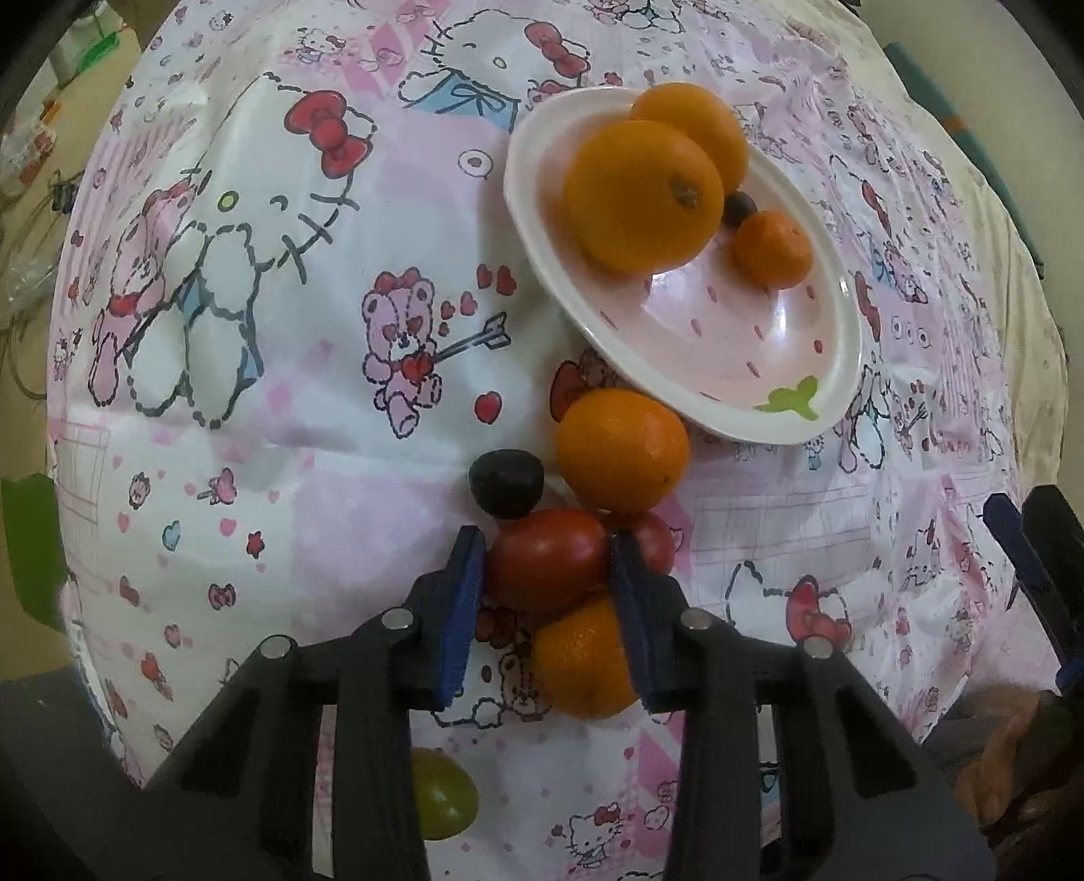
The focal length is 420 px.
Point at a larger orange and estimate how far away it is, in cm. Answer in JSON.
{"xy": [622, 449], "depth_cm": 11.8}
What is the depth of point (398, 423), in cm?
12.3
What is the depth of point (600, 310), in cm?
14.8
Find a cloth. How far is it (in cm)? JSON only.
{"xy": [326, 434], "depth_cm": 11.2}
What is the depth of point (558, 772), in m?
0.111
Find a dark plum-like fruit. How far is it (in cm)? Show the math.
Position in the image: (507, 483)
Edges: (469, 484), (544, 484)
Span in pixels = 544 - 469 = 75 px
Real span ~ 2.3 cm
Distance from the camera = focal length * real span / span in pixels = 420 * 2.3 / 75 = 12.9 cm
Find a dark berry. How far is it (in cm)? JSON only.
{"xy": [739, 207], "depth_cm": 18.4}
